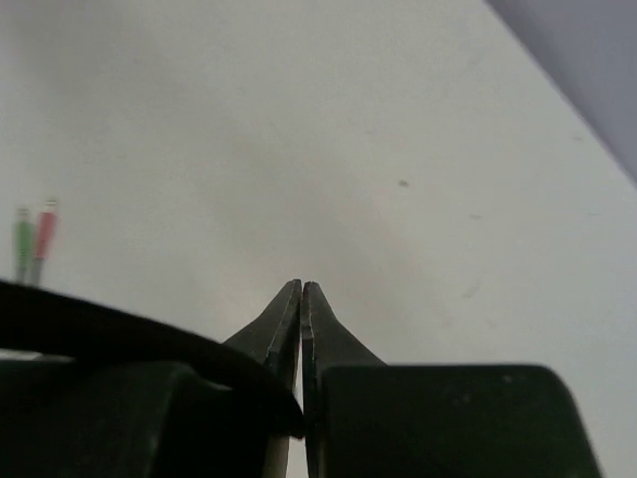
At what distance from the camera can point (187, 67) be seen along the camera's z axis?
0.374 metres

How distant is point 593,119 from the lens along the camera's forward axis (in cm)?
45.4

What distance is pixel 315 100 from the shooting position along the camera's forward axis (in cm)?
38.5

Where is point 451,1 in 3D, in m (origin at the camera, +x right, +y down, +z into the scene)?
(0.137, -0.246, 0.441)

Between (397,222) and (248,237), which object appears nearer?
(248,237)

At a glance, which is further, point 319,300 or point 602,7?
point 602,7

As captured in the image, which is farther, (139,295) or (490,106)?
(490,106)

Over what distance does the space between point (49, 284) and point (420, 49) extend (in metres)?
0.384

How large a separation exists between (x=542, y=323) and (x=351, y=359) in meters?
0.341

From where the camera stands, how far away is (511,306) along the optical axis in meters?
0.363

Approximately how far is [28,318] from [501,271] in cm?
37.8

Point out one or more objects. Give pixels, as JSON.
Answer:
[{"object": "thin cord", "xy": [134, 343]}]

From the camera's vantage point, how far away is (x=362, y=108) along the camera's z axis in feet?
1.281

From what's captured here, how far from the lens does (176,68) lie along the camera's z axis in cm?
37.2

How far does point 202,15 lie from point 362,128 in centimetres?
17.9

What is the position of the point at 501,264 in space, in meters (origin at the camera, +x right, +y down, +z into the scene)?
(0.160, 0.022, 0.372)

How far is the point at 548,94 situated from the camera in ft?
1.410

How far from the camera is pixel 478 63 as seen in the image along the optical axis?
1.397 ft
